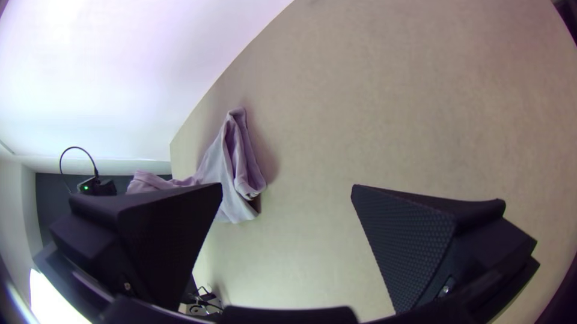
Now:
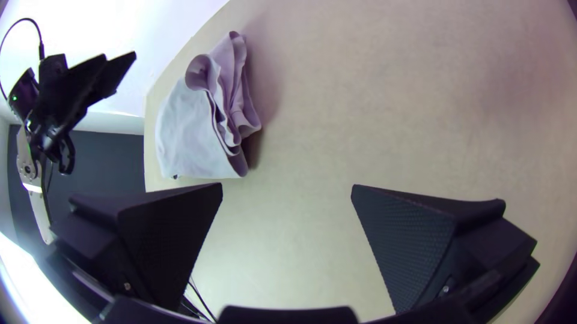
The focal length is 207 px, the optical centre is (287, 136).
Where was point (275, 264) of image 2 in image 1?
[290, 285]
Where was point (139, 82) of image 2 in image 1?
[162, 135]
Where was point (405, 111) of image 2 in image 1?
[363, 180]
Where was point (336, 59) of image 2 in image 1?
[313, 138]
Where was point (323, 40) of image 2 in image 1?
[303, 120]
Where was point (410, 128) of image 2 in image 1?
hidden
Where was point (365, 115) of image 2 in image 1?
[336, 183]
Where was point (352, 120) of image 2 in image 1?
[327, 187]
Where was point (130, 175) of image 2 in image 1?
hidden
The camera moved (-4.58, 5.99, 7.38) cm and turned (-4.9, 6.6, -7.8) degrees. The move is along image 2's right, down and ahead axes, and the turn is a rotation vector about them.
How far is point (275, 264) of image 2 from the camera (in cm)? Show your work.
Match in image 1: (290, 285)
Lens distortion: too large to triangulate
Estimated depth ≈ 22.8 cm
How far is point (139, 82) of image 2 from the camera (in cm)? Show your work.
Match in image 1: (162, 135)
Lens distortion: too large to triangulate
Estimated depth ≈ 62.4 cm
